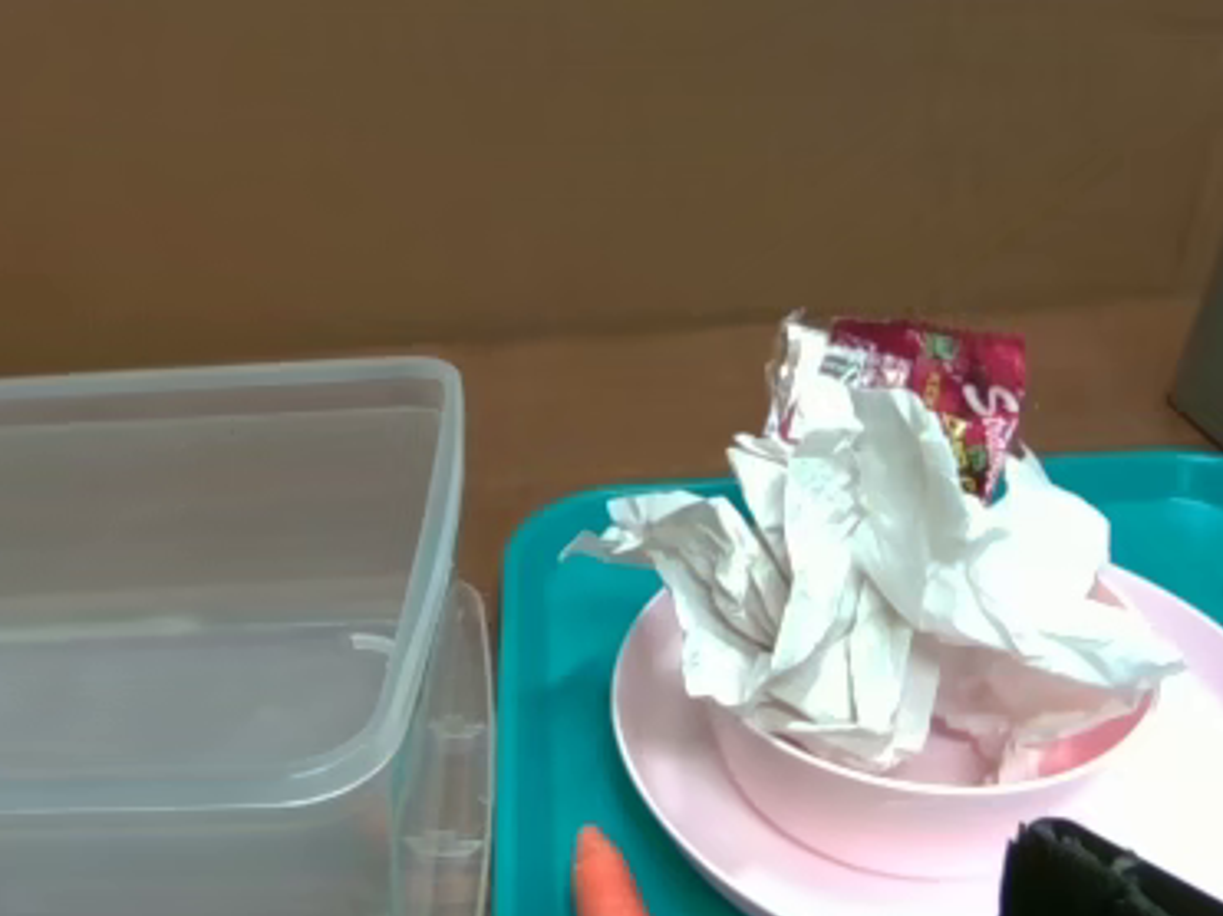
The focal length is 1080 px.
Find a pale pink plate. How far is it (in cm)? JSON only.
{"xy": [1204, 802], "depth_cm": 27.8}
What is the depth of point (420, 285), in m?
0.595
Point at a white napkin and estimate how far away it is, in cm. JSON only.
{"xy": [891, 607], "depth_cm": 25.6}
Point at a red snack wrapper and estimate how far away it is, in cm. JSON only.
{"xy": [957, 364], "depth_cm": 29.7}
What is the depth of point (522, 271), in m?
0.591
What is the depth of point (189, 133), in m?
0.553
